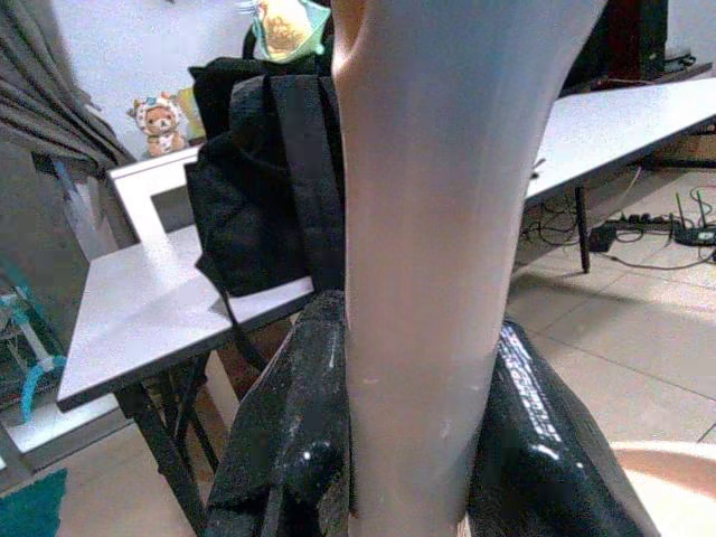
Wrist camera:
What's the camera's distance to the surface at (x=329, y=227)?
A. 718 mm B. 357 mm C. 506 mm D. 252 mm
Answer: C
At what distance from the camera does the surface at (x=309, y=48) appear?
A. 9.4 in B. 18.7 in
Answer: B
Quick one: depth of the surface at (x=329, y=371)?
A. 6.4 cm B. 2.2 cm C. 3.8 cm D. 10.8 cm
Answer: A
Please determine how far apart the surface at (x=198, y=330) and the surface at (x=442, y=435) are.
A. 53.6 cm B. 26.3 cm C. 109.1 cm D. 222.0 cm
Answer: A
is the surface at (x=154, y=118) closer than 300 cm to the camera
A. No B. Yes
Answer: B
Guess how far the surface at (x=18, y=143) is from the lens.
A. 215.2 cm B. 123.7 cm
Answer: B
